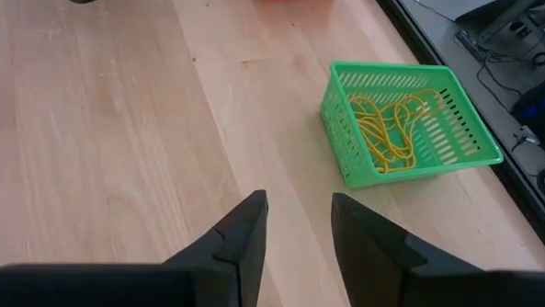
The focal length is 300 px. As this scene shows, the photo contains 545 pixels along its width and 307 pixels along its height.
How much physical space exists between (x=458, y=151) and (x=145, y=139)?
0.301 m

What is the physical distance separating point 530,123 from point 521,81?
456 mm

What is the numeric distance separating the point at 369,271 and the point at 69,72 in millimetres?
274

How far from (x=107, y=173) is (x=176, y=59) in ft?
0.417

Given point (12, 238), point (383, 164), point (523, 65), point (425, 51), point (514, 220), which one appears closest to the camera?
point (12, 238)

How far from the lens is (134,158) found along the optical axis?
0.748 feet

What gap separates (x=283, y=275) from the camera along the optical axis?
0.728ft

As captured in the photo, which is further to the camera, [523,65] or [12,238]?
[523,65]

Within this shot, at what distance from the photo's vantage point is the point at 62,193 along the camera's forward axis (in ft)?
0.663

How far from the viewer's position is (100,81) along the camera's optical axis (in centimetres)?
24.9

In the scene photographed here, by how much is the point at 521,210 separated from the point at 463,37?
2505 mm

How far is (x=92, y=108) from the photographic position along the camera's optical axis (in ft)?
0.774

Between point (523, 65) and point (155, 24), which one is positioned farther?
point (523, 65)

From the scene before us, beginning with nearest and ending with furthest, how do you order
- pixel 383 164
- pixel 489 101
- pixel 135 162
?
pixel 135 162 < pixel 383 164 < pixel 489 101

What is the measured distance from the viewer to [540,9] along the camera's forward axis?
2.250 metres

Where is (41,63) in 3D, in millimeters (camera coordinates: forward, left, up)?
(240, 188, 73)

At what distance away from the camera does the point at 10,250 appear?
179mm

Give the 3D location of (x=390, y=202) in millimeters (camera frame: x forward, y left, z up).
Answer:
(282, -111, -47)

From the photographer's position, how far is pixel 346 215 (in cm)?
8.8

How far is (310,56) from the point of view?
0.342 meters

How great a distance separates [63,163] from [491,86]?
264.9 centimetres

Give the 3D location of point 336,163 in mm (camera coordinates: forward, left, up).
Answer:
(284, -61, -9)

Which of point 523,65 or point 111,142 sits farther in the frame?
point 523,65
